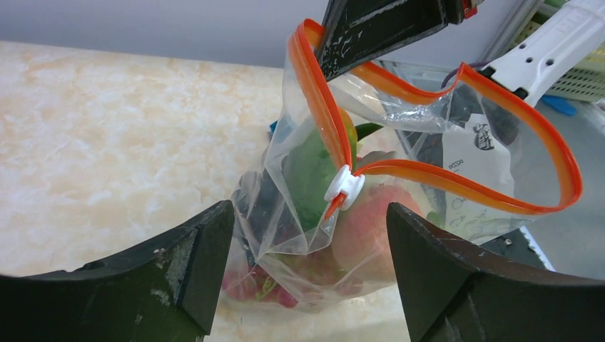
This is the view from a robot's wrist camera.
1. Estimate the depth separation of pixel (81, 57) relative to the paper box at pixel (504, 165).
I can't spot any paper box.
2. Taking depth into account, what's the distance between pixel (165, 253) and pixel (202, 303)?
3.5 centimetres
